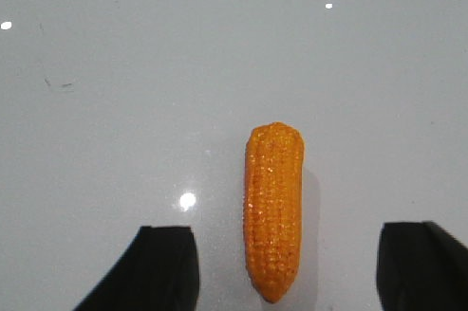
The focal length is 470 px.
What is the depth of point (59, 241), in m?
0.354
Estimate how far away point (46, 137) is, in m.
0.417
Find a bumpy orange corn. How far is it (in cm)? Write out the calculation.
Pixel: (275, 144)
Edge pixels: (270, 301), (275, 122)
Size in pixels = sqrt((275 - 270)**2 + (301 - 122)**2) = 179 px
Actual size ~ 13.1 cm
Depth = focal length * actual size / size in pixels = 470 * 13.1 / 179 = 34.4 cm
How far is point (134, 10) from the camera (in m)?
0.521
